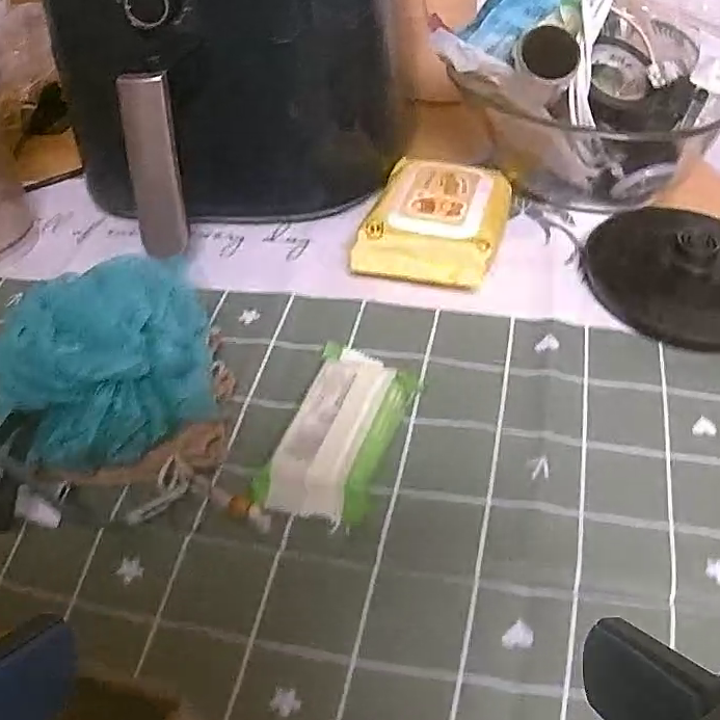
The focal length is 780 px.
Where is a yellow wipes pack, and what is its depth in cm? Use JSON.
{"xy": [433, 227], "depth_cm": 49.8}
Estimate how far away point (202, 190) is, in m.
0.55
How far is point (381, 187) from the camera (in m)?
0.58
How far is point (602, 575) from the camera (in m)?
0.36
